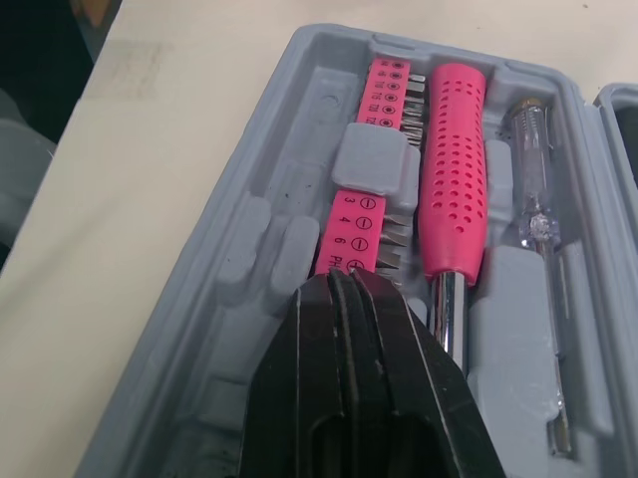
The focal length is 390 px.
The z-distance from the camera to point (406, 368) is 2.4 inches.
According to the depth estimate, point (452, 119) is 5.5 inches from the camera.
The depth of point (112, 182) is 5.2 inches.
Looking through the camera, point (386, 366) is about 2.4 inches away.
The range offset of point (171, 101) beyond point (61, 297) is 2.1 inches.
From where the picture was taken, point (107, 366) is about 3.7 inches away.
